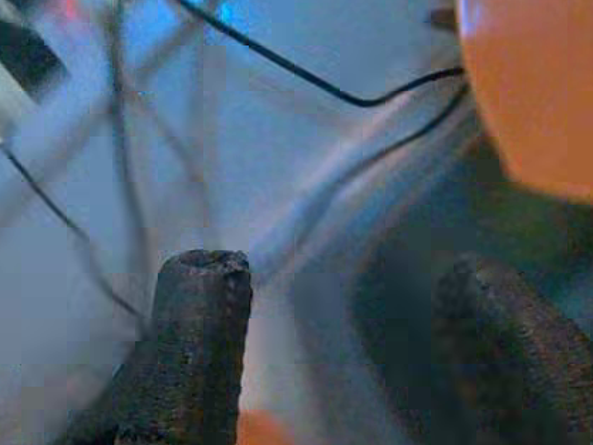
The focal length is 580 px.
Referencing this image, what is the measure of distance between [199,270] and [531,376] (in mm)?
51

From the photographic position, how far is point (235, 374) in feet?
0.264

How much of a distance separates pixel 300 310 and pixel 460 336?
0.311m

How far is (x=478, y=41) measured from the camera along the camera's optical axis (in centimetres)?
28.7

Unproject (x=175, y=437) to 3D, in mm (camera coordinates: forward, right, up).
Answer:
(59, -13, -23)

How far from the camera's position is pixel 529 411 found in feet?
0.219

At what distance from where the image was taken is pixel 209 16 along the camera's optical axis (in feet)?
1.509

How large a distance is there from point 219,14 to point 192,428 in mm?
451

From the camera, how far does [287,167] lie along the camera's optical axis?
51.3 cm

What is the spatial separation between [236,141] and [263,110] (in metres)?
0.035

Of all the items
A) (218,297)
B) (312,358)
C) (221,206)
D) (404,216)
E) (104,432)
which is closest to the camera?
(104,432)

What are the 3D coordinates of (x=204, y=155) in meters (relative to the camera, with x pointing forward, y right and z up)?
(0.494, -0.079, 0.056)

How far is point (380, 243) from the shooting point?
0.421m

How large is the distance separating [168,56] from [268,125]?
99 millimetres

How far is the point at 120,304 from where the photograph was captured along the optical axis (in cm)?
50.5

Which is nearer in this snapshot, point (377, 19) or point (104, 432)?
point (104, 432)

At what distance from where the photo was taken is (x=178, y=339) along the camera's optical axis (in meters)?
0.072

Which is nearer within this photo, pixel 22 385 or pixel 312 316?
pixel 312 316

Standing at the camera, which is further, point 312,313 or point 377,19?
point 377,19

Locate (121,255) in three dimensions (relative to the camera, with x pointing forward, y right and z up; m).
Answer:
(0.495, -0.152, -0.030)

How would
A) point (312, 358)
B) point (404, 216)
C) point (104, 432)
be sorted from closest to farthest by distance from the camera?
point (104, 432) < point (312, 358) < point (404, 216)

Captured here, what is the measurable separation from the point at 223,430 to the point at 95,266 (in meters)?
0.452

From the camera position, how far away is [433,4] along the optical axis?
1.621 feet
